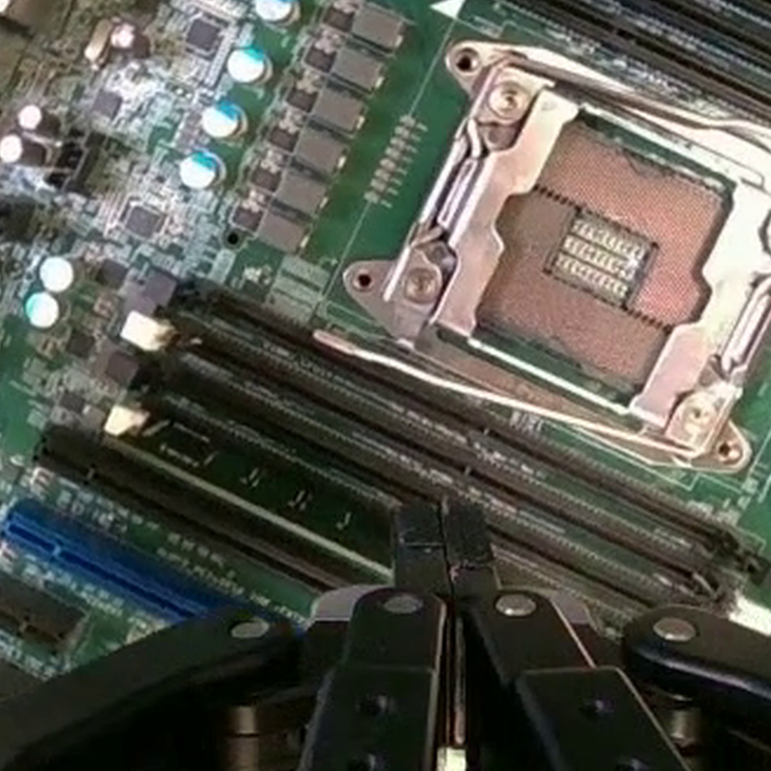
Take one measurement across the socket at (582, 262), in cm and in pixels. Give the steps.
True size: about 7.5 cm
Edge pixels: (533, 402), (643, 90)
Apparent size = sqrt((643 - 533)^2 + (402 - 90)^2) = 331 px
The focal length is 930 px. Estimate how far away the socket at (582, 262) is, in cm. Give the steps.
Depth = focal length * true size / apparent size = 930 * 7.5 / 331 = 21.1 cm
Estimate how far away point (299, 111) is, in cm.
21.6
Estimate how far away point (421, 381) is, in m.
0.214
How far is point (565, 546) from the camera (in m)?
0.215
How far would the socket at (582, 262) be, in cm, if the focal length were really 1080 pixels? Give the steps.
Depth = focal length * true size / apparent size = 1080 * 7.5 / 331 = 24.5 cm
